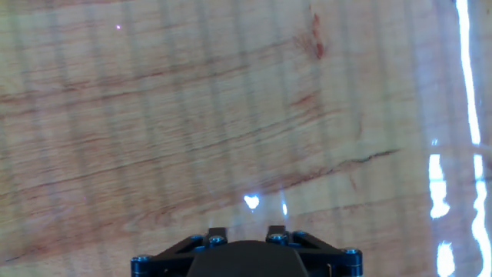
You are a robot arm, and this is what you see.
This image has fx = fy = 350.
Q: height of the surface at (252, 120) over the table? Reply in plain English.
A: It's 0.000 m up.
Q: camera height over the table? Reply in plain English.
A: The camera is at 0.411 m.
